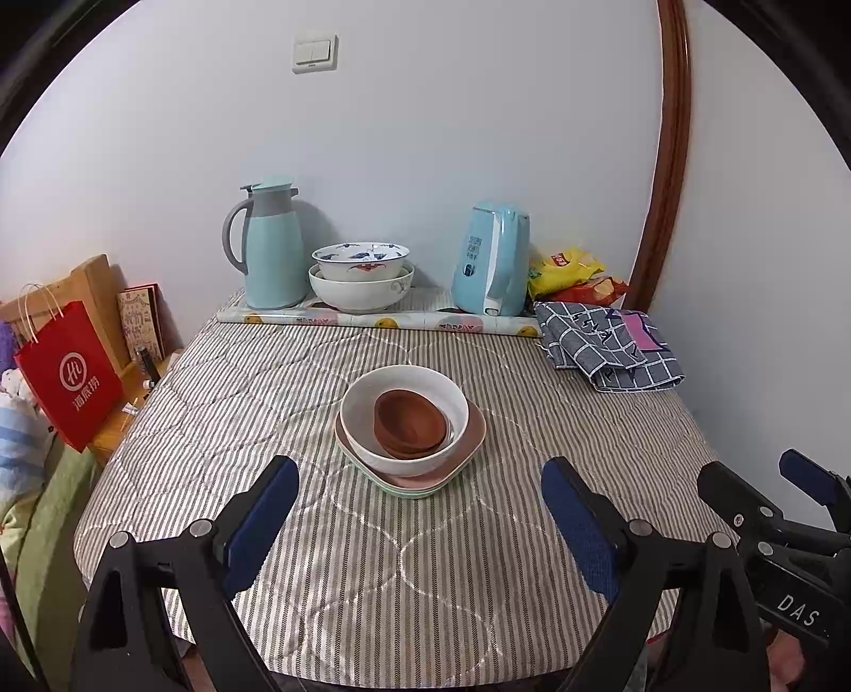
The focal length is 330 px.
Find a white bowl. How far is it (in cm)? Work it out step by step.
Pixel: (361, 425)
Opposite edges: (341, 420), (467, 420)
Size in pixels = 467 - 341 = 126 px
Real size ≈ 11.9 cm
Distance from the camera = focal length * real size / size in pixels = 330 * 11.9 / 126 = 31.2 cm
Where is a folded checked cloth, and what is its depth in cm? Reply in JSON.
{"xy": [607, 340], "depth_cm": 50.3}
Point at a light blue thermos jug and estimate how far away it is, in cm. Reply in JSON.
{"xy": [268, 245], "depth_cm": 50.7}
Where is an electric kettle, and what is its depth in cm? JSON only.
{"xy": [491, 261], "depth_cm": 52.5}
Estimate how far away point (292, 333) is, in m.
0.524
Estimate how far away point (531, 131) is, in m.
0.509
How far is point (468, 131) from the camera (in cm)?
51.4
